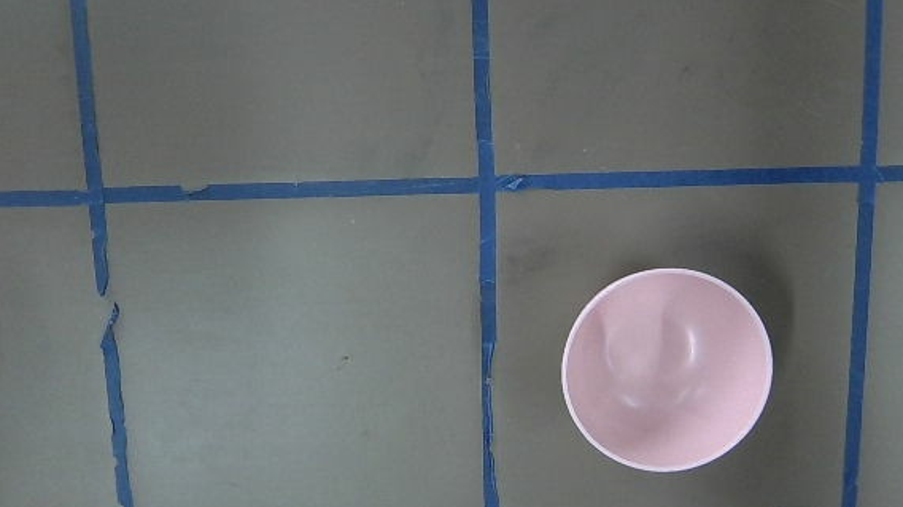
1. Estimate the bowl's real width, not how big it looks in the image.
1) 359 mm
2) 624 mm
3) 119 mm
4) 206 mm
3)
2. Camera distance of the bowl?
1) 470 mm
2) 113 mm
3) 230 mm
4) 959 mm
1)
